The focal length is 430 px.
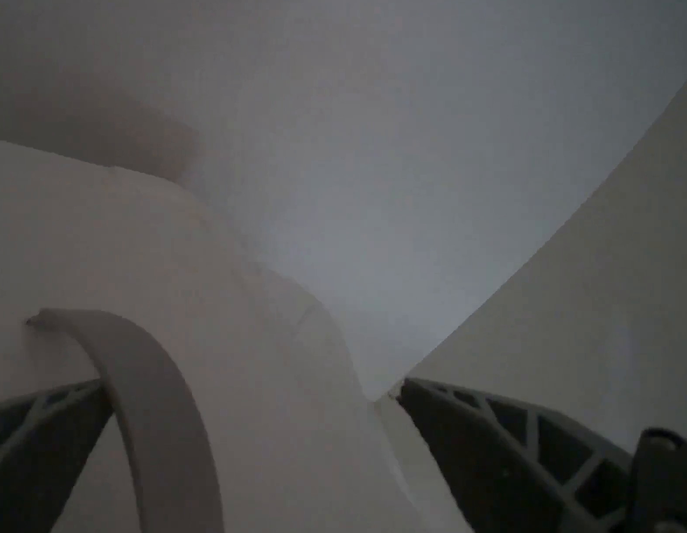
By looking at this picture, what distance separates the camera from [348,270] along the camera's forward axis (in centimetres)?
55.9

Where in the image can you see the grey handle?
(163,472)

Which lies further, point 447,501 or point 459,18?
point 447,501

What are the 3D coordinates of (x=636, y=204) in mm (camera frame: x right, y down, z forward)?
(373, -77, 538)

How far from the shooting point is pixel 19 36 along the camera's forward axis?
11.61 inches

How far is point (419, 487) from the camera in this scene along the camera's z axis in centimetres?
63.0

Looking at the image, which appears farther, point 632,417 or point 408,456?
point 408,456

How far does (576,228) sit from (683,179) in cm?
14.6

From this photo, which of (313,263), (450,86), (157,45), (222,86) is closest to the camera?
(157,45)

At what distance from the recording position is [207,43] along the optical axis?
351 mm

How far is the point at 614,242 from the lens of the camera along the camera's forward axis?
1.803 ft

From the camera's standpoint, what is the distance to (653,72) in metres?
0.496

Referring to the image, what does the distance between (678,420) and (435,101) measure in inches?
16.51

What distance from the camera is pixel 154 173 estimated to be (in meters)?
0.407

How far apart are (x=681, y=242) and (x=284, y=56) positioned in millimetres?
487

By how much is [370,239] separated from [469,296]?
206mm

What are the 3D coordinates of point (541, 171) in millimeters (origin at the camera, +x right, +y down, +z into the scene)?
(249, -117, 544)

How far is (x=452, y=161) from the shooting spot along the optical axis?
1.645 ft
